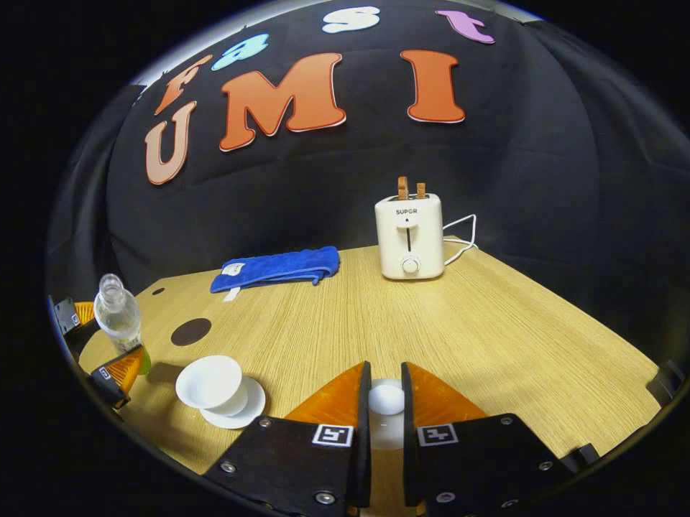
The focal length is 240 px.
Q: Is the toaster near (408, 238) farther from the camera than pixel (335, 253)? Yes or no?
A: no
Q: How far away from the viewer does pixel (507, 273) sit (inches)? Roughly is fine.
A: 15
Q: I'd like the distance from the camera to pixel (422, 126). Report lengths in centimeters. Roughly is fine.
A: 51
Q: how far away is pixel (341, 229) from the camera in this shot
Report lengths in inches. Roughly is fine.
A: 26
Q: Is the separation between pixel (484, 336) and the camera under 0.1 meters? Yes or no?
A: no
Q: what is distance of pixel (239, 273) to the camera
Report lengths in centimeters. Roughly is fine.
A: 57
